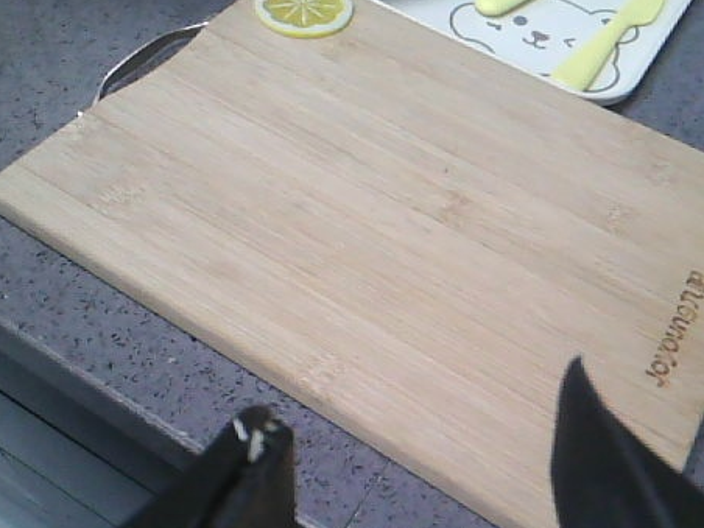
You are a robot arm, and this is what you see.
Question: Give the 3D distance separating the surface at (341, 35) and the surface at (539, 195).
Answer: Just about 15.7 centimetres.

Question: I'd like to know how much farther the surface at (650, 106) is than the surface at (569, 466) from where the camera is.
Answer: Just about 35.9 centimetres.

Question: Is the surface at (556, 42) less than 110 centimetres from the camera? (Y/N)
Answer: Y.

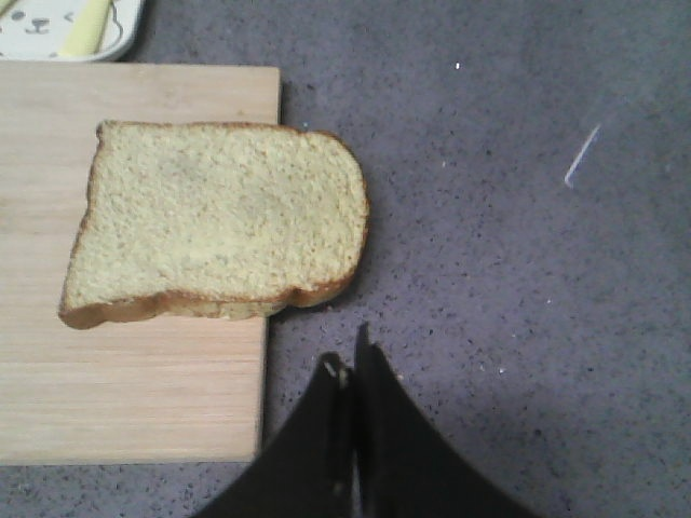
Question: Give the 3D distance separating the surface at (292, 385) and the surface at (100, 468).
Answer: Just about 9.1 centimetres.

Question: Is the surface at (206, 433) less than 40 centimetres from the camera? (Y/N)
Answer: Y.

